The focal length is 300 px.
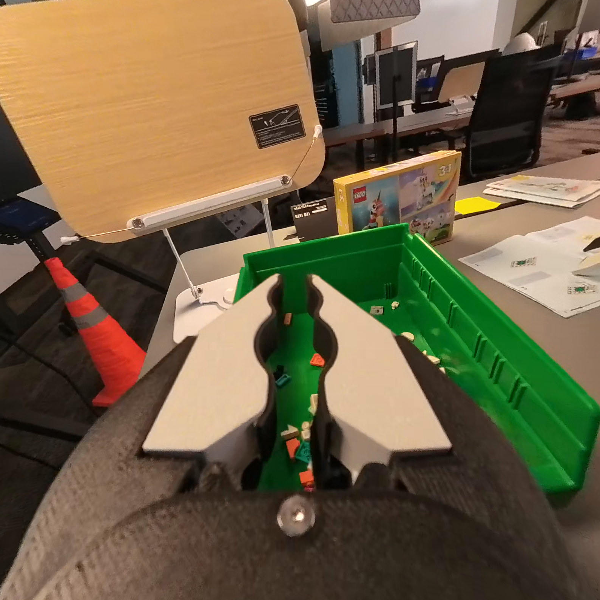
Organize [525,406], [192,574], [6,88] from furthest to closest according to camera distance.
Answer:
[6,88] > [525,406] > [192,574]

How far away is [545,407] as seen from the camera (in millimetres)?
184

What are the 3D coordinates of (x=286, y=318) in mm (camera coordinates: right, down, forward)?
(-20, 27, 422)

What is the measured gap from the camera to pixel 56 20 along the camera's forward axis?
0.32 metres

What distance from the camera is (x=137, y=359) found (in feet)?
4.60

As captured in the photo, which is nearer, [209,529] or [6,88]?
[209,529]

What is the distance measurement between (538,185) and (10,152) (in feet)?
6.14

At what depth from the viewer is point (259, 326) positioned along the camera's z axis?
99 mm

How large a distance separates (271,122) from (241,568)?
45.3cm

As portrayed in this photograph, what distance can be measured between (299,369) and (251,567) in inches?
11.99

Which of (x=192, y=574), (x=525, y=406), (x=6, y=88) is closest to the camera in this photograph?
(x=192, y=574)

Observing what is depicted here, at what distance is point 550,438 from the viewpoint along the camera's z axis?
0.18 meters

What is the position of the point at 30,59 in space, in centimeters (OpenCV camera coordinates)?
(-27.6, -24.4, 31.9)

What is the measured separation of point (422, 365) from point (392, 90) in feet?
7.86

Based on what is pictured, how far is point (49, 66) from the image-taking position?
324 millimetres

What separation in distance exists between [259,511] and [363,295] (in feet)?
1.28

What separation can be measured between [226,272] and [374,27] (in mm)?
501

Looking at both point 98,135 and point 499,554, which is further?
point 98,135

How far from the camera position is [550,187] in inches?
24.97

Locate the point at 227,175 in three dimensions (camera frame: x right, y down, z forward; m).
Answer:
(-0.094, -0.160, 0.401)

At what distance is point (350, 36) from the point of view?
59.7cm

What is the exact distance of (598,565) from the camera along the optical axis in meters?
0.18
